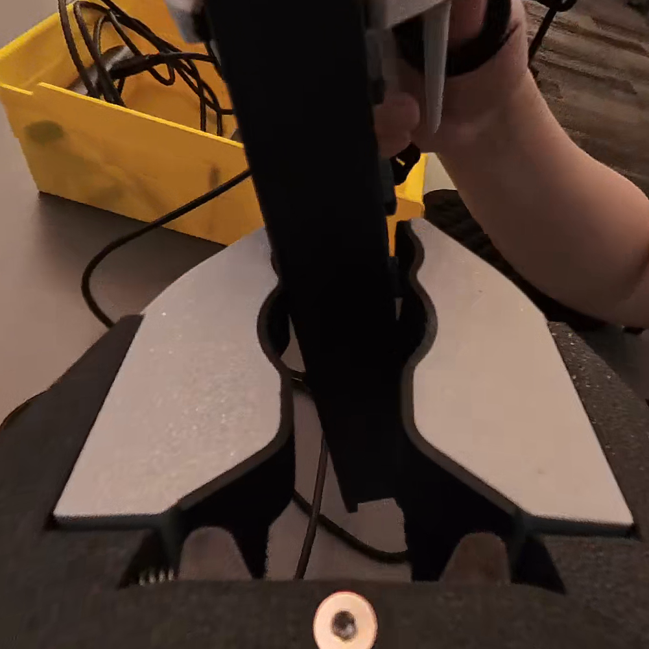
Query: Checking: how far is the spot at [520, 48] from the spot at [451, 385]?
[A] 8.5 in
[B] 2.8 in
[C] 4.9 in
Result: A
Query: what is distance of the spot at [451, 385] to the camera
[A] 3.2 in
[B] 6.2 in
Result: A
Query: The spot at [404, 133] vs the spot at [520, 48], which is nearer the lens?
[A] the spot at [404, 133]
[B] the spot at [520, 48]
Result: A
Query: depth from camera for the spot at [531, 399]
[A] 3.1 in
[B] 14.2 in
[C] 5.2 in
[D] 8.6 in
Result: A
Query: Length of the straight line joining the spot at [260, 184] and the spot at [642, 588]?
[A] 2.9 in
[B] 12.9 in
[C] 4.7 in
[D] 7.8 in
Result: A
Query: Which is farther away in this picture, the spot at [260, 184] or the spot at [570, 41]?
[A] the spot at [570, 41]
[B] the spot at [260, 184]
Result: A
